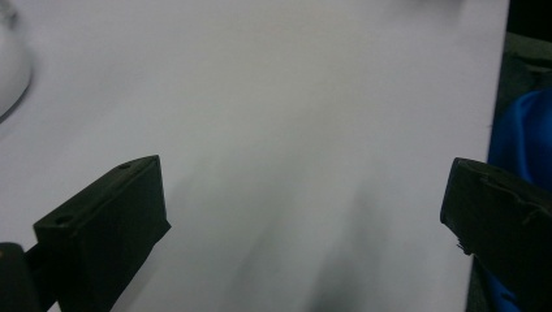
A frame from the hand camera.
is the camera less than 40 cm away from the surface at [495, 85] yes
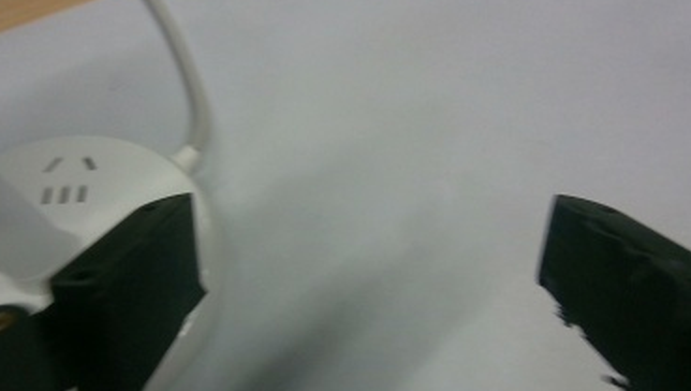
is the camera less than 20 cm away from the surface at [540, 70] no
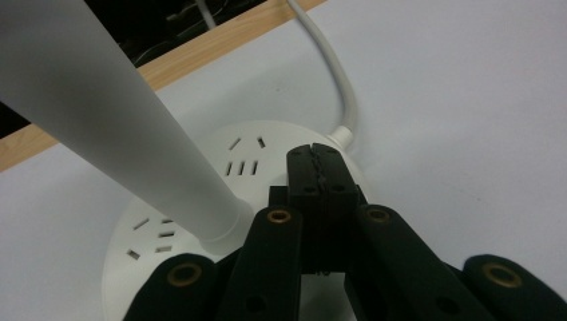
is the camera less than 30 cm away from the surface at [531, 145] yes
